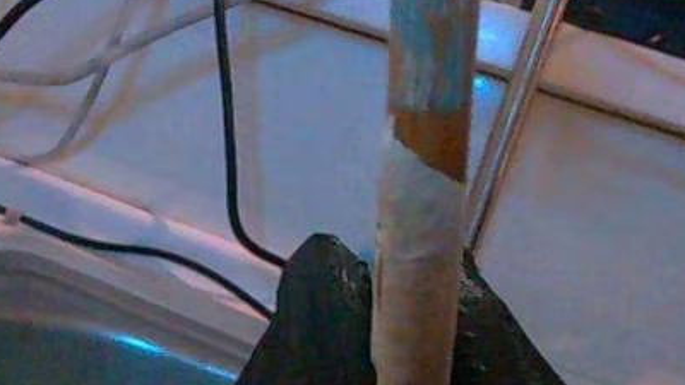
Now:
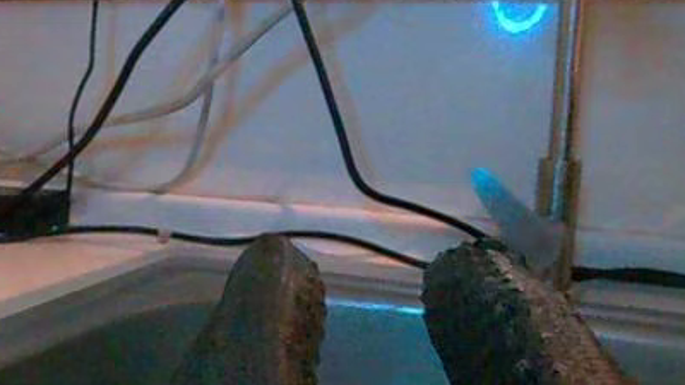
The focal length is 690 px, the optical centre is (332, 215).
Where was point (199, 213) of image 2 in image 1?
[60, 199]
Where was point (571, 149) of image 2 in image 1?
[472, 252]
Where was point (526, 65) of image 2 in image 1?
hidden
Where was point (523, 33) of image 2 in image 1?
hidden
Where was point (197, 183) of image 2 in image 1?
[69, 166]
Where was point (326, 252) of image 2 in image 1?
[188, 282]
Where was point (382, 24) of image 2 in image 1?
[313, 55]
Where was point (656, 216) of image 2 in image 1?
[540, 337]
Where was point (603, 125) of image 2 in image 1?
[513, 230]
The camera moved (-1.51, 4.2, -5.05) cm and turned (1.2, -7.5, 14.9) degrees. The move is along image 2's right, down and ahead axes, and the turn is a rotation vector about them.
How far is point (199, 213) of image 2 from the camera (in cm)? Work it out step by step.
Same point in image 1: (60, 199)
Lens distortion: small
With the camera's turn undone = (60, 199) rotated by (-1.2, 7.5, -14.9) degrees = (165, 270)
Shift in y = 270 - 213 = 57 px
Pixels from centre = 270 - 215 = 55 px
Depth = (focal length * move down - pixels from centre * move ahead) / shift = (690 * 4.2 - 55 * (-5.05)) / 57 = (2898 - (-277.75)) / 57 = 3175.75 / 57 = 55.7 cm
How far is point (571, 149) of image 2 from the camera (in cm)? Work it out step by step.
Same point in image 1: (472, 252)
Lens distortion: small
With the camera's turn undone = (472, 252) rotated by (-1.2, 7.5, -14.9) degrees = (575, 217)
Shift in y = 217 - 149 = 68 px
Pixels from centre = 217 - 215 = 2 px
Depth = (focal length * move down - pixels from centre * move ahead) / shift = (690 * 4.2 - 2 * (-5.05)) / 68 = (2898 - (-10.1)) / 68 = 2908.1 / 68 = 42.8 cm
